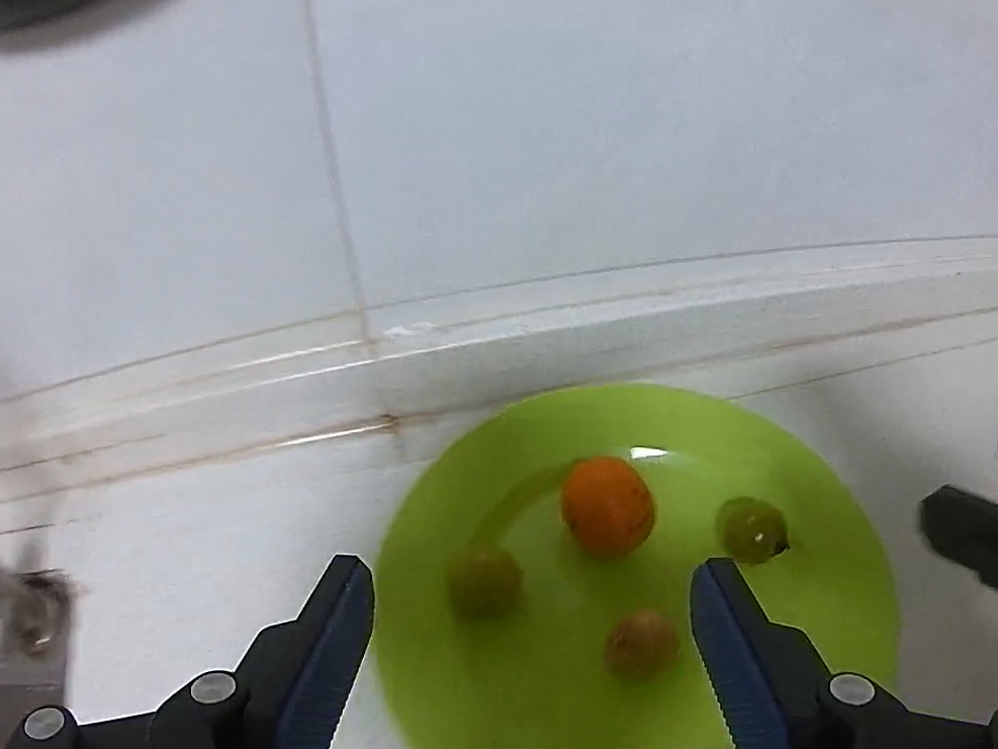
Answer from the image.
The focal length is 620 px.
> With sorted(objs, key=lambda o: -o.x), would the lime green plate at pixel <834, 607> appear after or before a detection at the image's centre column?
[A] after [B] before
B
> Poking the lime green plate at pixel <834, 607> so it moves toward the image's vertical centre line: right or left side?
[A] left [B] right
B
